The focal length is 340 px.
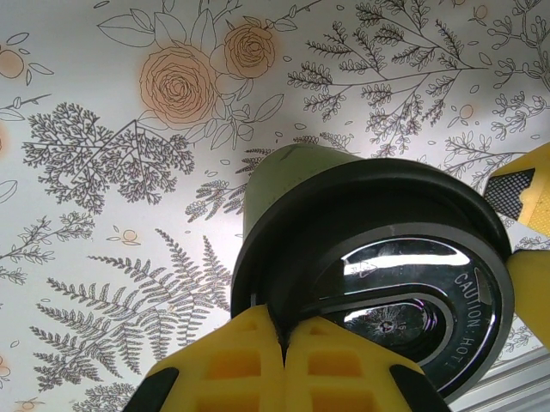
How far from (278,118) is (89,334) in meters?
0.185

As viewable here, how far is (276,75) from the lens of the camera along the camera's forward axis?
18.2 cm

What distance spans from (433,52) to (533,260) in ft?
0.484

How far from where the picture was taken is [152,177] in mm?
189

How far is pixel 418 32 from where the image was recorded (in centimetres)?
18.6

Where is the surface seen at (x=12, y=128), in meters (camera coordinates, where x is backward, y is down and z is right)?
(-0.168, -0.040, -0.135)

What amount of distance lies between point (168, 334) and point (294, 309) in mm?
178

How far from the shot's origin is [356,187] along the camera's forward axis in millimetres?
87

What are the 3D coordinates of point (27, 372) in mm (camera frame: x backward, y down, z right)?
(-219, 110, -166)

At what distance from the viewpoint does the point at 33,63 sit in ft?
0.524

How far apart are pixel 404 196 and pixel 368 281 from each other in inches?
0.97

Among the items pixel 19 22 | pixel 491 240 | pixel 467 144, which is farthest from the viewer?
pixel 467 144

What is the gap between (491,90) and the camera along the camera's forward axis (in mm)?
206

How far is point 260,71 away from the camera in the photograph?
7.05 inches

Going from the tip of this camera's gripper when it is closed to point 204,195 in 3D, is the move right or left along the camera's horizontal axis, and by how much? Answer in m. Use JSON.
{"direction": "left", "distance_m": 0.045}

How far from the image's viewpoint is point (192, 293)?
0.221 meters

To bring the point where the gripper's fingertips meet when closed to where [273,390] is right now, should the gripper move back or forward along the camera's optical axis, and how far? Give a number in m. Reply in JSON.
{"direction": "back", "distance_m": 0.037}

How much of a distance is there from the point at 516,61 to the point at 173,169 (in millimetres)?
217

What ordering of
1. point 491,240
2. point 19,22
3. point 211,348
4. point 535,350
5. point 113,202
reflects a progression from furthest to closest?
point 535,350
point 113,202
point 19,22
point 491,240
point 211,348

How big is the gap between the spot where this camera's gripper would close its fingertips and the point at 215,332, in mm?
23

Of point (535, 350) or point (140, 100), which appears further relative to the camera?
point (535, 350)

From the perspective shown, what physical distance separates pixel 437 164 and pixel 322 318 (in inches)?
6.77

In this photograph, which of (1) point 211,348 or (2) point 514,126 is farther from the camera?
(2) point 514,126

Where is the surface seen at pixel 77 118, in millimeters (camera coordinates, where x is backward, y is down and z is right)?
(-172, -45, -104)

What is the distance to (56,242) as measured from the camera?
0.632 ft

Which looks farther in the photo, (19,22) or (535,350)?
(535,350)

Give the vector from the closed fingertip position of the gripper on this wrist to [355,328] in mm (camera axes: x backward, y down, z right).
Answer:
(-2, 1, 20)
